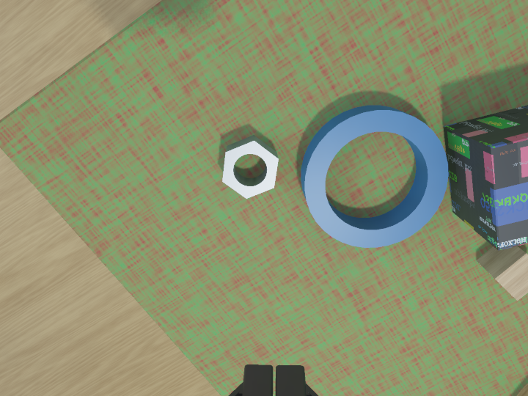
Tell me the sideways distance I'd have to cover to line up with the roll of tape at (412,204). 106 mm right
How far must the fingertips go to be at the cube at (507,269)? about 287 mm
Along the direction of approach, how far does the roll of tape lie ahead of the tips? about 216 mm
Advance the TCP 510 mm along its approach direction: would it remain short of the nut? no
How do I get my jaws over to the spot at pixel (397,61)? Need all three directions. 87 mm right, then 74 mm up, then 232 mm forward
The spot at pixel (491,353), left of the hand or right of it? right
